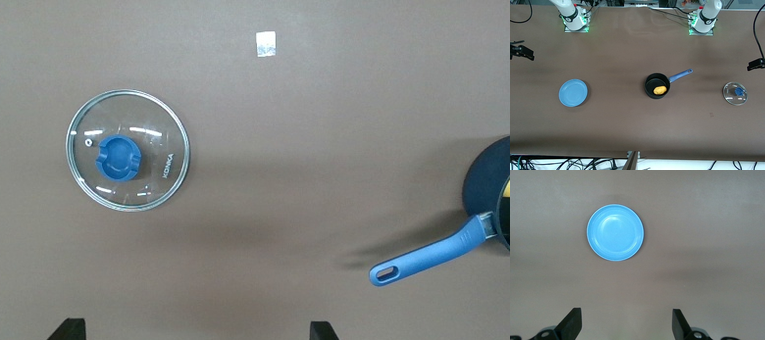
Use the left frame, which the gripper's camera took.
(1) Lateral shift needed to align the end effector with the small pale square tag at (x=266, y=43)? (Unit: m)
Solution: 0.065 m to the right.
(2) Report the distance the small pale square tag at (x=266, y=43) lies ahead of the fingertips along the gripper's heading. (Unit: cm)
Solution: 35.3 cm.
